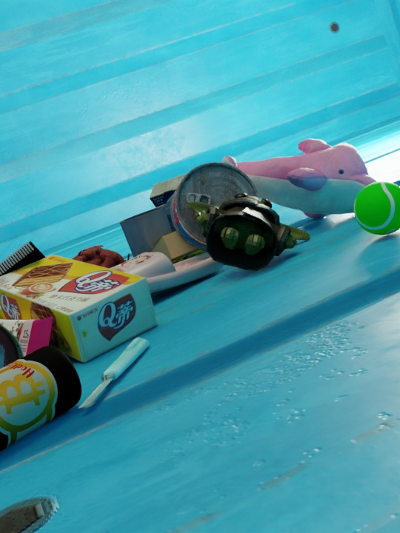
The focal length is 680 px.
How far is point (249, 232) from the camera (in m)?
0.892
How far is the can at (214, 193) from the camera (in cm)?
103.1
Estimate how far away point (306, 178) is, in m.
1.018
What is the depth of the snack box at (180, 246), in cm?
110.2
